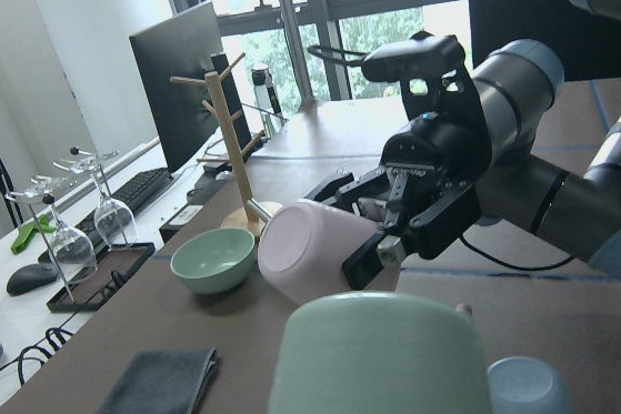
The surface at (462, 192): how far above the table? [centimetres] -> It's 28.0 cm up.
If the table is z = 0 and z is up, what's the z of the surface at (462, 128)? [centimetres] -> Its height is 30.1 cm.
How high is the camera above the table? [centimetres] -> It's 47.1 cm up.
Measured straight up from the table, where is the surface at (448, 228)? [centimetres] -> Its height is 26.8 cm.
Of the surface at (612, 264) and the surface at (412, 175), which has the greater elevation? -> The surface at (412, 175) is higher.
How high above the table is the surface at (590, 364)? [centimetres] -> Its height is 0.0 cm.
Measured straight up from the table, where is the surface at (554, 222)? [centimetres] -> Its height is 16.9 cm.
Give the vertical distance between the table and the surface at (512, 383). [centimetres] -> It's 15.4 cm up.
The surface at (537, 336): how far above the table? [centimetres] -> Its height is 0.0 cm.
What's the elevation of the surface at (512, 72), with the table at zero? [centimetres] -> Its height is 31.5 cm.
